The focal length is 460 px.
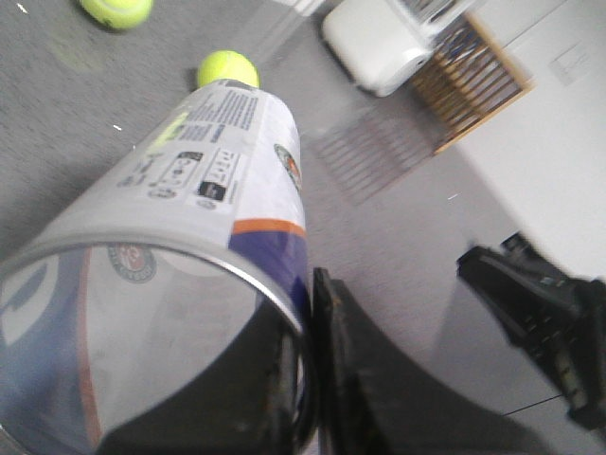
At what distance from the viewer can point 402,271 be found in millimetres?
625

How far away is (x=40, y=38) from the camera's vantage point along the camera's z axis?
0.376m

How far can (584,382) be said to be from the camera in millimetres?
281

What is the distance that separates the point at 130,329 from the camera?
0.493 ft

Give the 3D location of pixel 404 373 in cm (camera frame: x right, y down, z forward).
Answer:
(1.7, 2.8, 7.7)

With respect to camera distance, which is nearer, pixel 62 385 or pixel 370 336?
pixel 370 336

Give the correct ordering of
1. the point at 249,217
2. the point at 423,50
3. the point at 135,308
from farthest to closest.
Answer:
the point at 423,50
the point at 135,308
the point at 249,217

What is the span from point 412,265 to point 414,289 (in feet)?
0.146

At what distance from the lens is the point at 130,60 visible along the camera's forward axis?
446 mm

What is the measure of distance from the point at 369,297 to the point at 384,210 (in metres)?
0.194

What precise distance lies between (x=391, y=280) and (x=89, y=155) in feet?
1.259

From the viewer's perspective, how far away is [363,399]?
69 millimetres

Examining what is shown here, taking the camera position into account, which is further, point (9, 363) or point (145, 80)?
point (145, 80)

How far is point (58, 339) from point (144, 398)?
0.029 meters

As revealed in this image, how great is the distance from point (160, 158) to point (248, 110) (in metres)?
0.064

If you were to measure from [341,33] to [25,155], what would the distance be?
0.723 m

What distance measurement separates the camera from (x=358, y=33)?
0.905 m

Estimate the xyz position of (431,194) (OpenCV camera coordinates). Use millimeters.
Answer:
(245, -22, 895)

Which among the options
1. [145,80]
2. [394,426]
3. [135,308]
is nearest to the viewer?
[394,426]

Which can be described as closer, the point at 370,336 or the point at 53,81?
the point at 370,336

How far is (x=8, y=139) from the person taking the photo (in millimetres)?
307

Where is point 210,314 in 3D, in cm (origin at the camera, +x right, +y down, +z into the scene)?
(-3.2, 3.7, 15.8)

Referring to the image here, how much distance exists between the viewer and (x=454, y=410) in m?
0.067
